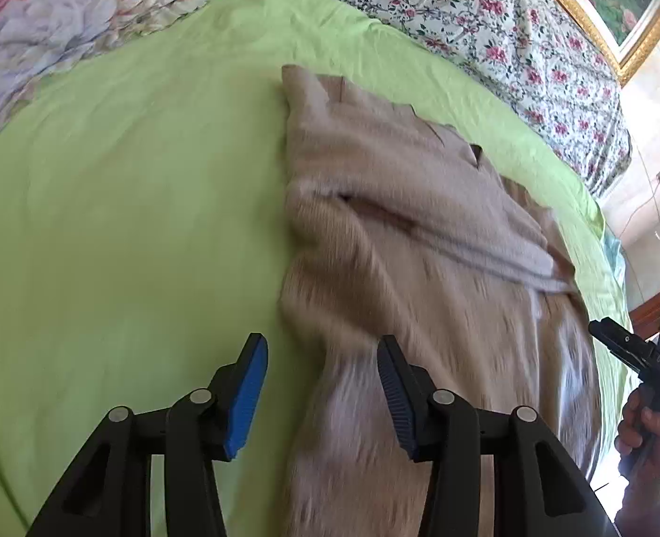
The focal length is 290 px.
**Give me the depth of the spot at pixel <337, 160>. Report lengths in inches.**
It's roughly 8.5 inches from the lens.

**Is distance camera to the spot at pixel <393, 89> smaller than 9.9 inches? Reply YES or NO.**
NO.

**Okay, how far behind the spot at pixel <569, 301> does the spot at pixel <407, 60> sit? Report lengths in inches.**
Around 2.7 inches deeper.

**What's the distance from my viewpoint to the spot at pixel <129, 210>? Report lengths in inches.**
Roughly 6.0 inches.

